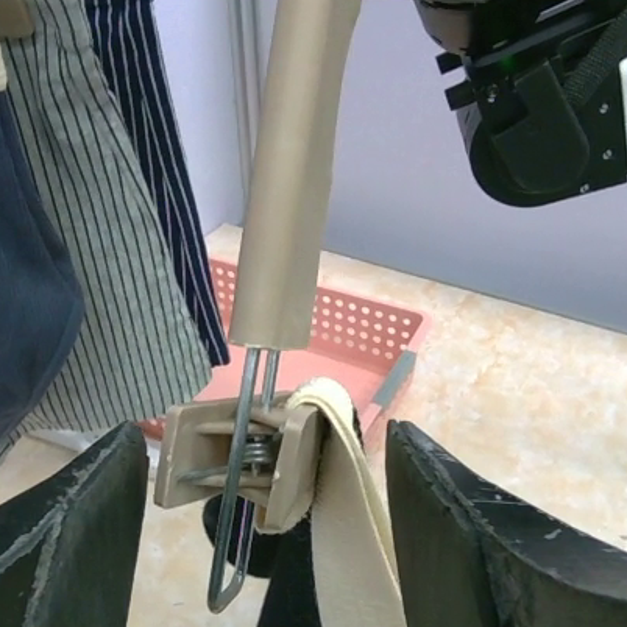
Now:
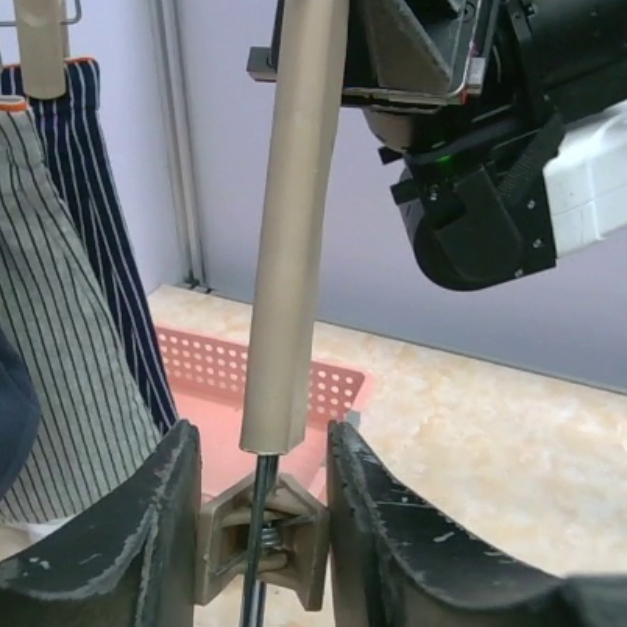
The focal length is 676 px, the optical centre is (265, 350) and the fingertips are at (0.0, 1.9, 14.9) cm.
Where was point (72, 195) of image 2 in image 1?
[124, 94]
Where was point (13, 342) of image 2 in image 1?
[59, 236]
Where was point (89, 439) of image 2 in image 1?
[134, 349]
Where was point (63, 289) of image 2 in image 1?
[110, 187]
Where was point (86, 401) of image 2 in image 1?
[131, 309]
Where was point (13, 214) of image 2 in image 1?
[61, 103]
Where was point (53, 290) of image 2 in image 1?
[101, 188]
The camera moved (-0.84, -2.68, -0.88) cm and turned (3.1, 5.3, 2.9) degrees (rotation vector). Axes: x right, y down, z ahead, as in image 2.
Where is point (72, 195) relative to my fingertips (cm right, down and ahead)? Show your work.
Match in image 1: (124, 94)
Lens distortion: small
Corrected for the turn = (124, 94) rotated by (-3.1, -5.3, -2.9) degrees = (49, 138)
Parallax in y = 138 − 195 = -57 px
Pixels from centre = 138 − 350 = -212 px
Depth = (focal length × move down − pixels from centre × move ahead) ÷ parallax = (676 × (-2.68) − (-212) × (-0.88)) ÷ (-57) = (-1811.68 − 186.56) ÷ (-57) = -1998.24 ÷ (-57) = 35.1 cm
Right of the camera = (x − centre x) × depth ÷ focal length = (72 − 265) × 35.1 ÷ 676 = -10.0 cm
Down from the camera = (y − centre y) × depth ÷ focal length = (195 − 350) × 35.1 ÷ 676 = -8.0 cm
From the fingertips = (right, down, depth) − fingertips = (-10.0, -8.0, 35.1) − (0.0, 1.9, 14.9) = (-10.0, -9.9, 20.2) cm
Between the fingers? no
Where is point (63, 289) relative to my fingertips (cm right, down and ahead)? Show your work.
Match in image 1: (110, 187)
Lens distortion: small
Corrected for the turn = (110, 187) rotated by (-3.1, -5.3, -2.9) degrees = (37, 231)
Parallax in y = 231 − 289 = -58 px
Pixels from centre = 231 − 350 = -119 px
Depth = (focal length × move down − pixels from centre × move ahead) ÷ parallax = (676 × (-2.68) − (-119) × (-0.88)) ÷ (-58) = (-1811.68 − 104.72) ÷ (-58) = -1916.4 ÷ (-58) = 33.0 cm
Right of the camera = (x − centre x) × depth ÷ focal length = (63 − 265) × 33.0 ÷ 676 = -9.9 cm
Down from the camera = (y − centre y) × depth ÷ focal length = (289 − 350) × 33.0 ÷ 676 = -3.0 cm
From the fingertips = (right, down, depth) − fingertips = (-9.9, -3.0, 33.0) − (0.0, 1.9, 14.9) = (-9.9, -4.9, 18.1) cm
Between the fingers? no
